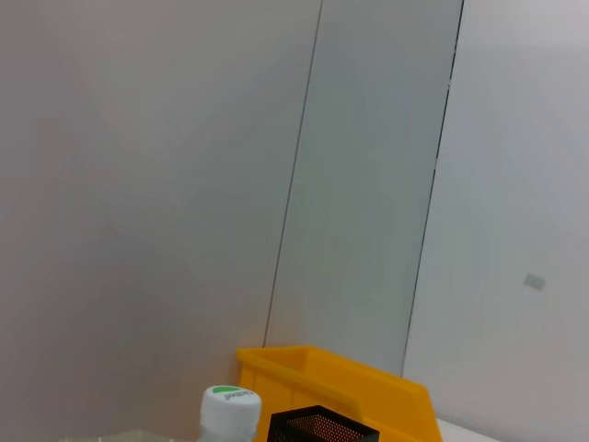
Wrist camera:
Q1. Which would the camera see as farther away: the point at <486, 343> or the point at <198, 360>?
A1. point at <486, 343>

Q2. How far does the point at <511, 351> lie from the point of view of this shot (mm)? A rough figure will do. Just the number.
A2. 942

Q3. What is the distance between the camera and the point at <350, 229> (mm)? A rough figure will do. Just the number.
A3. 850

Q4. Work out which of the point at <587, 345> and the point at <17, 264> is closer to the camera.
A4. point at <17, 264>

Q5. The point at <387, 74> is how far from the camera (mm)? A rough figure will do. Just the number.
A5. 880

